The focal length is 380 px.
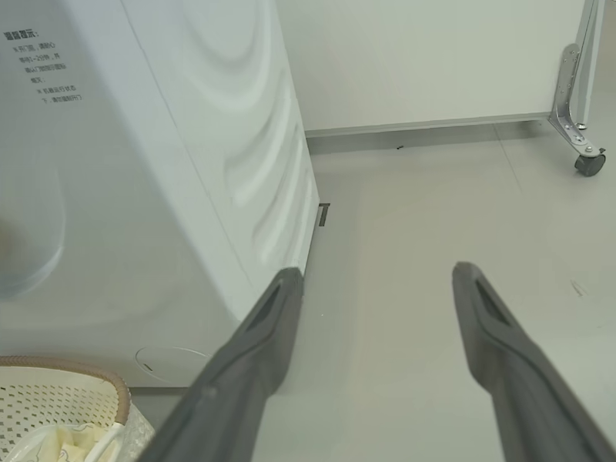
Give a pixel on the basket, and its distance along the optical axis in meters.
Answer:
(26, 406), 0.552 meters

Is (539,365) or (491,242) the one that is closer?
(539,365)

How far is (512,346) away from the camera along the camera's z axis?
77 millimetres

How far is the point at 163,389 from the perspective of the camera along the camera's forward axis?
58.1cm

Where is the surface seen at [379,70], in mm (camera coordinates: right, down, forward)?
(161, -361, 848)

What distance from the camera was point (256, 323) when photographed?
96 mm

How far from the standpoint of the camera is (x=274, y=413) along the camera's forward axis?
52.4 centimetres

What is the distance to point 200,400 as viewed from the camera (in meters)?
0.075

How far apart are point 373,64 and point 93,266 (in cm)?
69.3

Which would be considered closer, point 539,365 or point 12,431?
point 539,365

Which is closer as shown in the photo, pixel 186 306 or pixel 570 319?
pixel 186 306

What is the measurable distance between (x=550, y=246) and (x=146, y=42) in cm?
65.9

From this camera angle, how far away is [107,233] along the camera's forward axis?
14.01 inches

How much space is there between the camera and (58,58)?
0.834ft

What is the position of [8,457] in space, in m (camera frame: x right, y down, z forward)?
(-0.382, 0.291, 0.550)

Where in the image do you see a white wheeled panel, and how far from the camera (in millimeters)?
(442, 38), 780 millimeters

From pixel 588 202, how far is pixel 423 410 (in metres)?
0.541

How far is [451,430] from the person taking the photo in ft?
1.469

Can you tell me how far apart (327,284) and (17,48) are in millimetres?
512
